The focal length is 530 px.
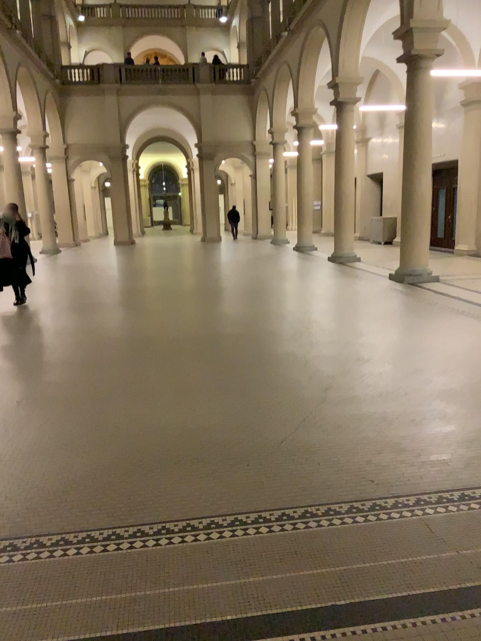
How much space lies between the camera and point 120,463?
11.0 feet

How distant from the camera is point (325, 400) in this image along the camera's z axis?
14.1 ft

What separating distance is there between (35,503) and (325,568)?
1605 millimetres

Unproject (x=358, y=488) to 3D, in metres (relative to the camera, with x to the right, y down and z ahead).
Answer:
(0.66, 0.98, 2.97)

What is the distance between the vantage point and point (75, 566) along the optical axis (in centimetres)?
240

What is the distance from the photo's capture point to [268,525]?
2660mm

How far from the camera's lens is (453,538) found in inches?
98.2

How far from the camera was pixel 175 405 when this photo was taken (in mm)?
4270

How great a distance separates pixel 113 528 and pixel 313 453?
135 centimetres

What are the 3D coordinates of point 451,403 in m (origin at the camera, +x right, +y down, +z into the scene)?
(1.63, 0.69, 4.11)

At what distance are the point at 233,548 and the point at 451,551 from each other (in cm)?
99

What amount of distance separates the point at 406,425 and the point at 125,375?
256 cm

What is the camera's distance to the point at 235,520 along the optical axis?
271cm

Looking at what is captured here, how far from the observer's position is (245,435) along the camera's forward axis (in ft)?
12.2

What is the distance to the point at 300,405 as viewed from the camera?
421 centimetres

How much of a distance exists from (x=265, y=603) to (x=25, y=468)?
1870 millimetres

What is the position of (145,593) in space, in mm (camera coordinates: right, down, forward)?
(-393, 1168, 2219)
